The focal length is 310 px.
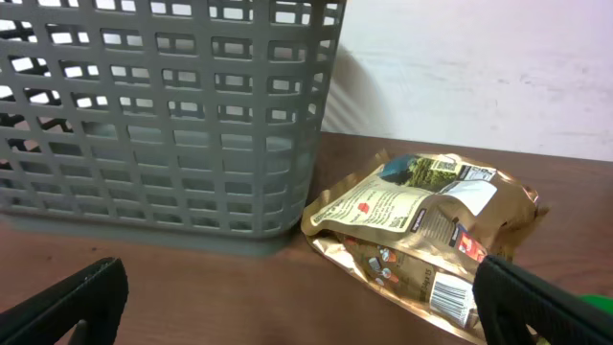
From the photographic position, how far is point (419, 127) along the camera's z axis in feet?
2.002

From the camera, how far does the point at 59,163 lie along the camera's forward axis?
25.8cm

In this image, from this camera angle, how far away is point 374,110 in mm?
602

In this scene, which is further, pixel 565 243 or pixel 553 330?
pixel 565 243

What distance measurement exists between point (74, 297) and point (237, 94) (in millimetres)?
164

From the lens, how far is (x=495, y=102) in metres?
0.566

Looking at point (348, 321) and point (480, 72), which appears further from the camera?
point (480, 72)

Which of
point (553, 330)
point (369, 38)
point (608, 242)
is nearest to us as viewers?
point (553, 330)

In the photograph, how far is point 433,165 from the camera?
39.0 cm

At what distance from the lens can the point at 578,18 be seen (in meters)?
0.486

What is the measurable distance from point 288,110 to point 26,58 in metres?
0.186

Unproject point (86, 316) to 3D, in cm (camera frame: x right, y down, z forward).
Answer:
(-5.3, 3.6, 7.6)

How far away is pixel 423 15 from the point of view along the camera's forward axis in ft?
1.663

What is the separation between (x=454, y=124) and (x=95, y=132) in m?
0.580

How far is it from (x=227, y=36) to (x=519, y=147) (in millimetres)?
629

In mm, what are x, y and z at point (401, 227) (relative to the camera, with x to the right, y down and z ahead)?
(87, 50, 275)

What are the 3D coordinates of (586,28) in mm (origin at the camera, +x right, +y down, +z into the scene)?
(451, -228, 492)

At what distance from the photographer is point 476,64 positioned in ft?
1.760

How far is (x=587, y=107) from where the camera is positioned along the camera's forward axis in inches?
21.81

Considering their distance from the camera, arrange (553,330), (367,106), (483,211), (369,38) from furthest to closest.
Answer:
(367,106) → (369,38) → (483,211) → (553,330)

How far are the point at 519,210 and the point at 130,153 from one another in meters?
0.369

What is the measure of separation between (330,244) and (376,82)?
0.359 metres

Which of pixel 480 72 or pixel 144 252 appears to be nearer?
pixel 144 252
